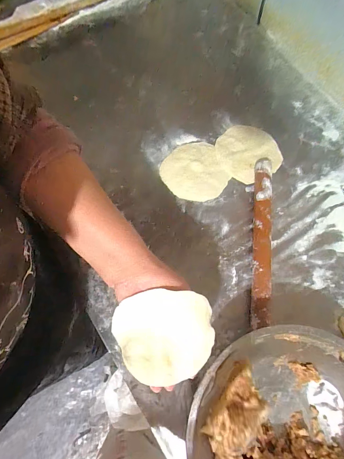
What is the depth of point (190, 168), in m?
0.46
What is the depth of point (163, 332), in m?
0.28
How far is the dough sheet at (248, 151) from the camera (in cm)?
48.0
